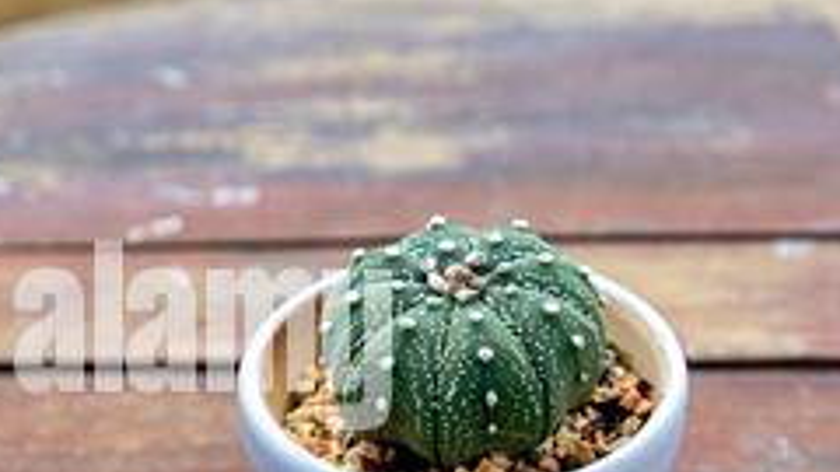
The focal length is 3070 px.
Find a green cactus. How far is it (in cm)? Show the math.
Position in the image: (463, 340)
Endpoints: (327, 358), (603, 323)
Span in pixels = sqrt((603 - 327)**2 + (358 - 323)**2) = 278 px
True span ~ 5.9 cm
Depth = focal length * true span / span in pixels = 3070 * 5.9 / 278 = 65.2 cm
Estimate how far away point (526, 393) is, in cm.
64.2
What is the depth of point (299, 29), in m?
1.01
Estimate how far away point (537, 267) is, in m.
0.66
